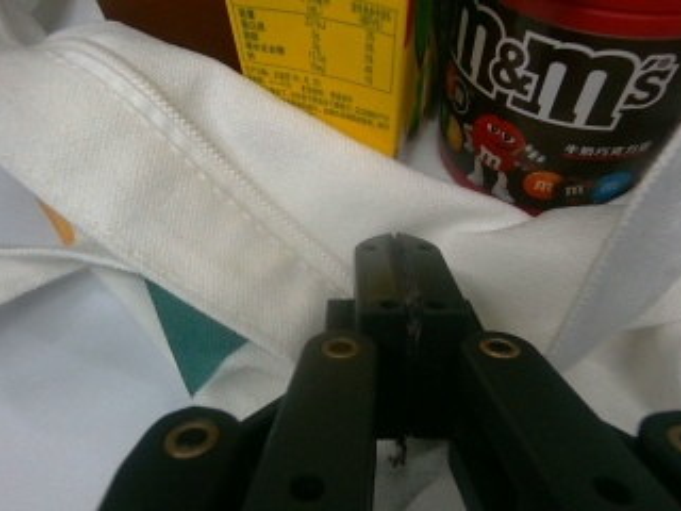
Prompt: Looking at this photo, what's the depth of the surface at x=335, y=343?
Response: 0.07 m

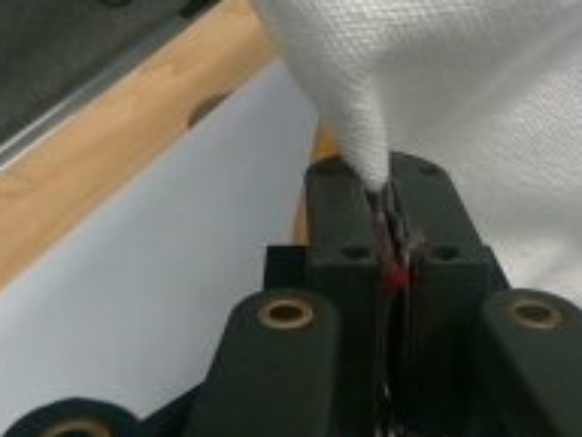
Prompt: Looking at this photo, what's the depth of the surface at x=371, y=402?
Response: 0.09 m

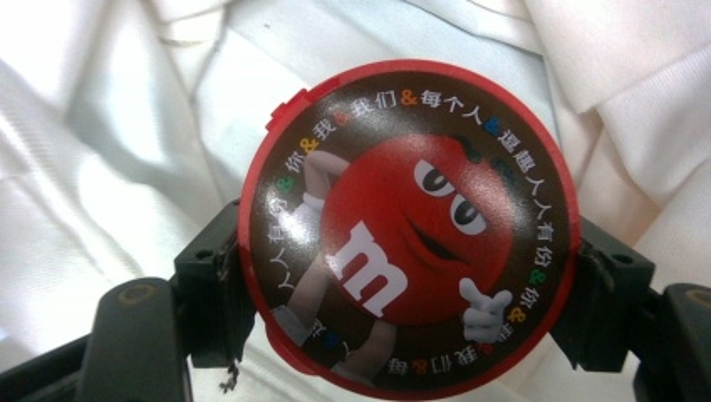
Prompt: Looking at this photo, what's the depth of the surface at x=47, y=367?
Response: 0.06 m

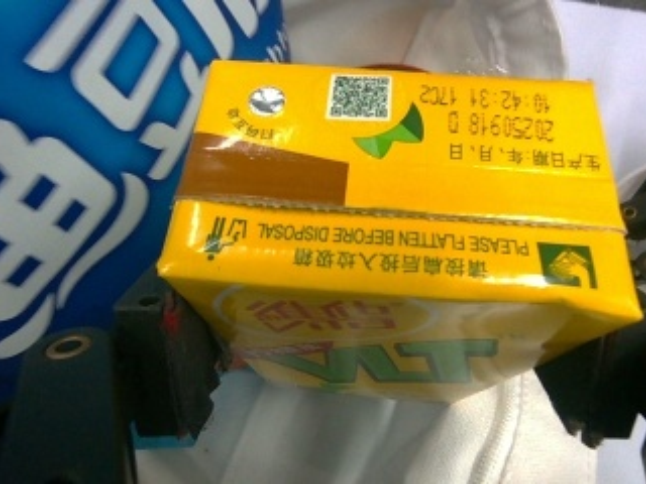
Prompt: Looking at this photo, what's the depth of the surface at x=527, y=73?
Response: 0.16 m

